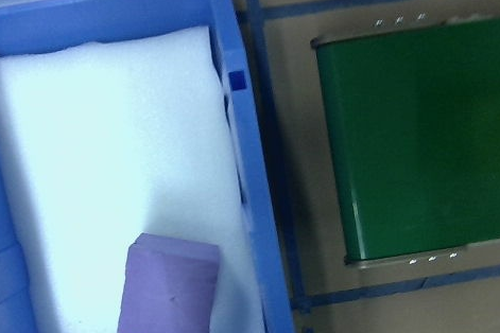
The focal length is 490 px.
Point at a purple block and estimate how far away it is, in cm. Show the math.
Pixel: (167, 293)
Endpoints: (124, 284), (215, 297)
Apparent span = √((215 − 124)² + (297 − 284)²) = 92 px
Physical span ≈ 5.9 cm
Depth = focal length × physical span / apparent span = 490 × 5.9 / 92 = 31.4 cm
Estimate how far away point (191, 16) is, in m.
0.34
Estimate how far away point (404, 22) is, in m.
0.38
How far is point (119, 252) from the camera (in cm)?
37.3
